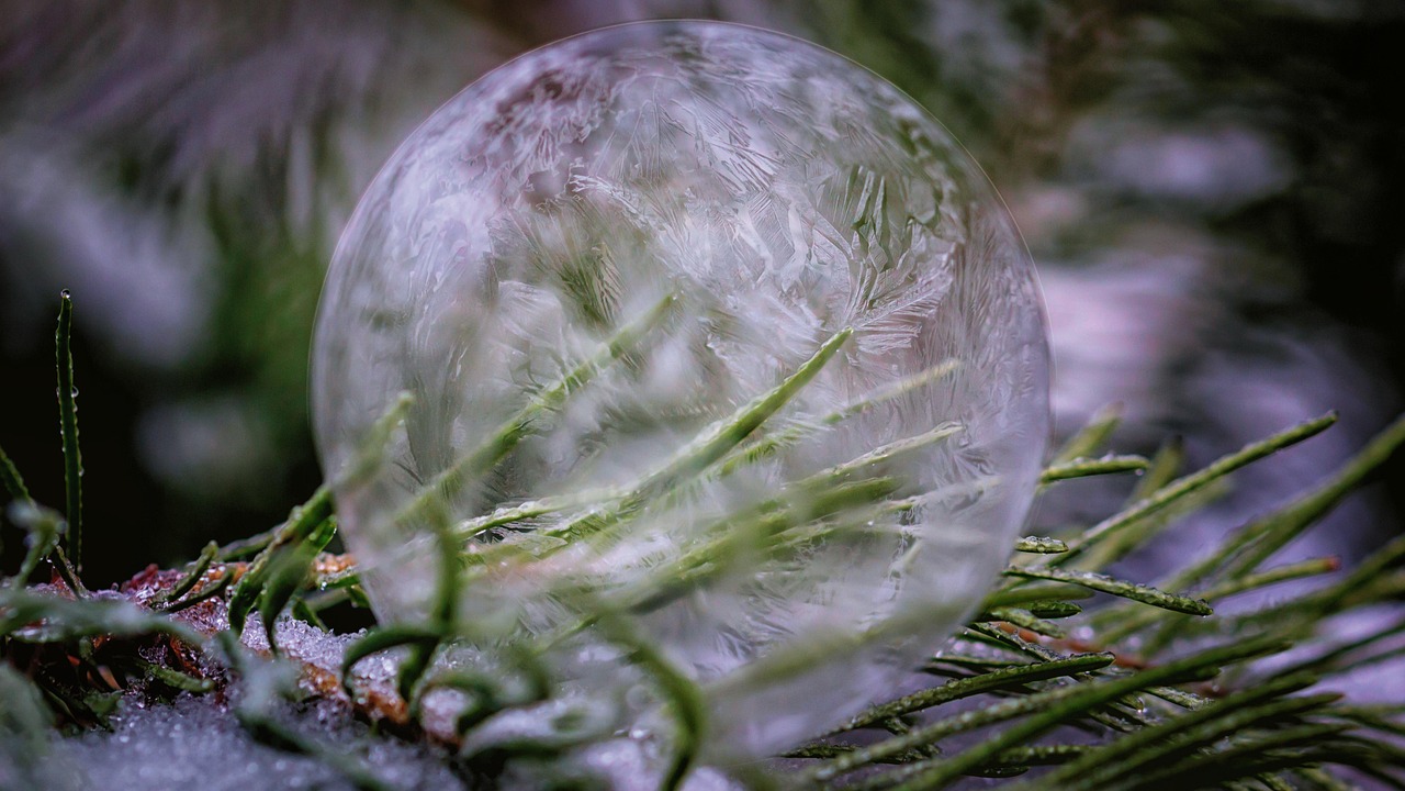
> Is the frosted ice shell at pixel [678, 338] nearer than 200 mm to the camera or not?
yes
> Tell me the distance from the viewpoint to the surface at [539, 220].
Somewhere near 10.5 cm.
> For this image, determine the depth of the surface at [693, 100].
Looks like 11.0 cm.
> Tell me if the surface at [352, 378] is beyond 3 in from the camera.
yes
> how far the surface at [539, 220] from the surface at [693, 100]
roughly 1.9 cm
